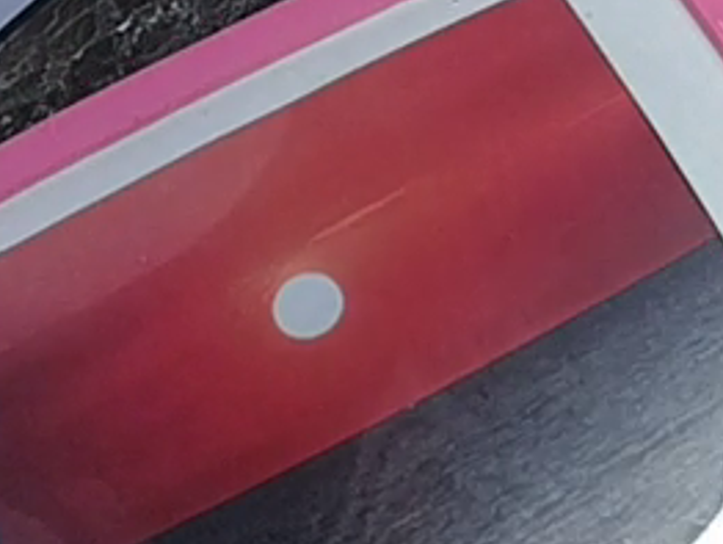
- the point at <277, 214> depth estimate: 38.2 cm.
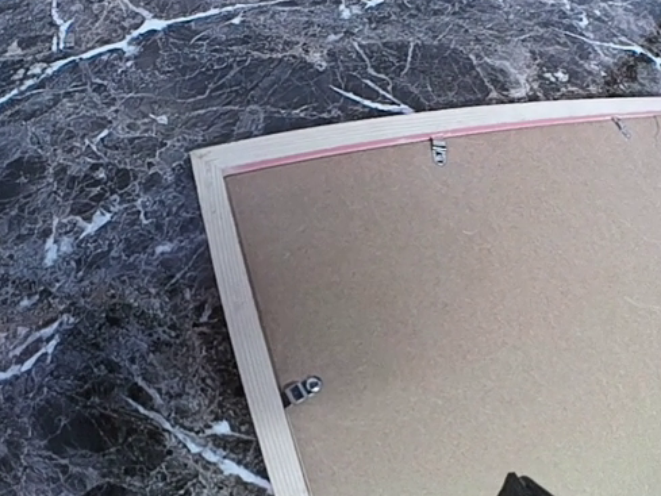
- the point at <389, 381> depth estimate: 20.8 cm.
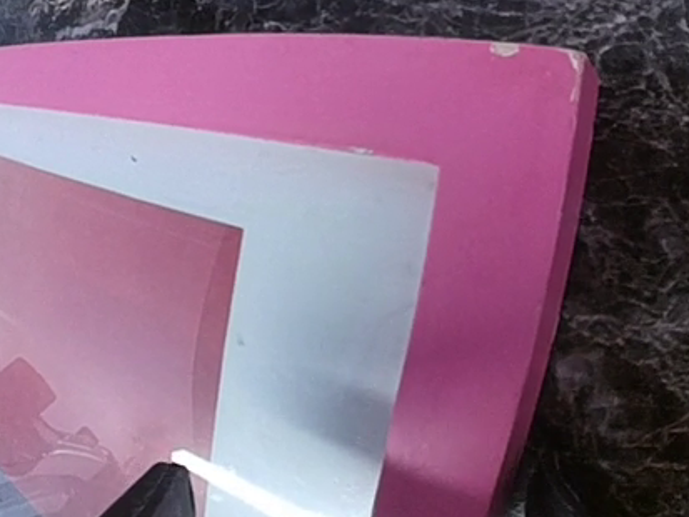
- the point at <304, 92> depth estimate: 10.1 cm.
